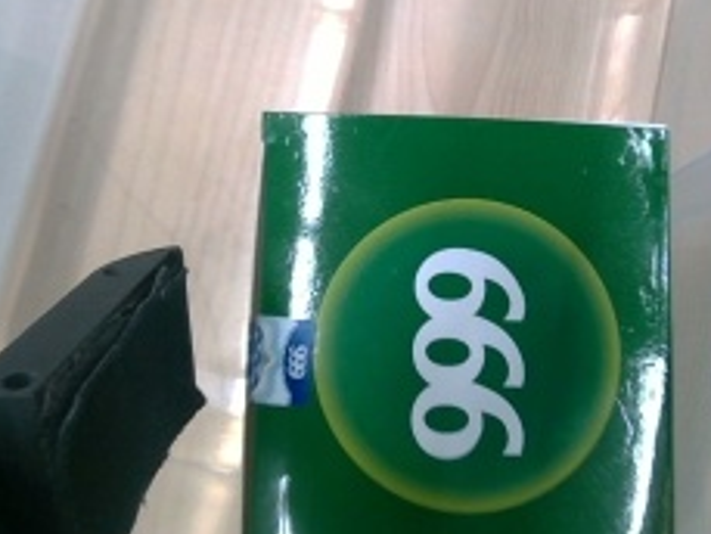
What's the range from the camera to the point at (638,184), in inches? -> Close to 4.6 in.
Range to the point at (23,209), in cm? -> The point at (23,209) sits about 21.4 cm away.
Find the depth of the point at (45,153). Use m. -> About 0.217 m.
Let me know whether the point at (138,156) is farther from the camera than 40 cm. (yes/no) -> No
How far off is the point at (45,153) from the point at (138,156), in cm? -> About 3.0 cm apart.
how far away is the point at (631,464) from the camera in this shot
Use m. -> It's 0.112 m away.
